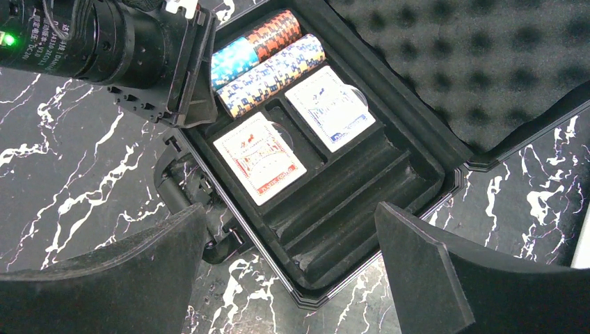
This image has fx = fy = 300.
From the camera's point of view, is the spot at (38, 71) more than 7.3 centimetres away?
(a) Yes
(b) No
(a) Yes
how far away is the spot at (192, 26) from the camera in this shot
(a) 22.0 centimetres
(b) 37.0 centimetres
(a) 22.0 centimetres
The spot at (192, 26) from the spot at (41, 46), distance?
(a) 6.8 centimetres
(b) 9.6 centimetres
(b) 9.6 centimetres
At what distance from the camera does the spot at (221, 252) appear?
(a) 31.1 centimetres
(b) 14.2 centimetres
(a) 31.1 centimetres
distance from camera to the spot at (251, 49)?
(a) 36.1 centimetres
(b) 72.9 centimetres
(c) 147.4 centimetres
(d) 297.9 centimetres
(a) 36.1 centimetres
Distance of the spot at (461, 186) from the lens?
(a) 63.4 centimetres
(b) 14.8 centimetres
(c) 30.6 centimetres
(c) 30.6 centimetres
